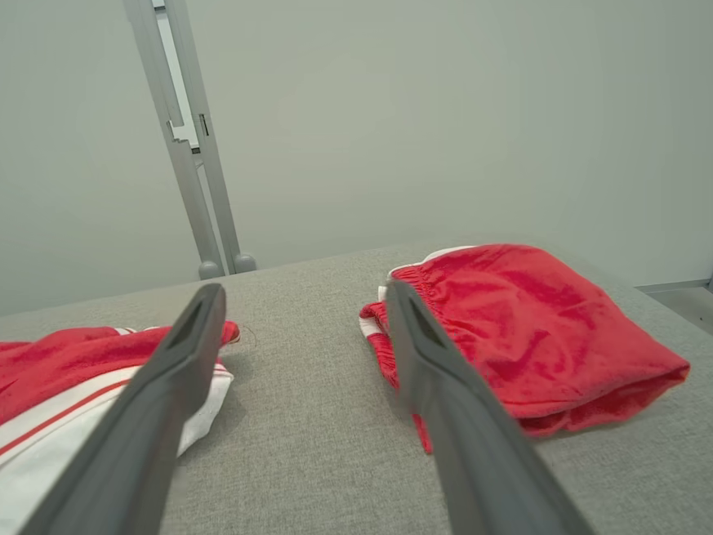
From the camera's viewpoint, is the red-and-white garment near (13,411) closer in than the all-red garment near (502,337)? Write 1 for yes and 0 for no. 1
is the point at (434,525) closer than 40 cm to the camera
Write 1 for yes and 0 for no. 1
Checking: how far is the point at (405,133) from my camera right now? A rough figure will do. 71 cm
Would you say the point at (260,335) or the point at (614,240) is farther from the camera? the point at (614,240)
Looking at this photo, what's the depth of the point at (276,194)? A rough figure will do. 72 cm
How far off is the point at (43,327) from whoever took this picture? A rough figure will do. 36 cm
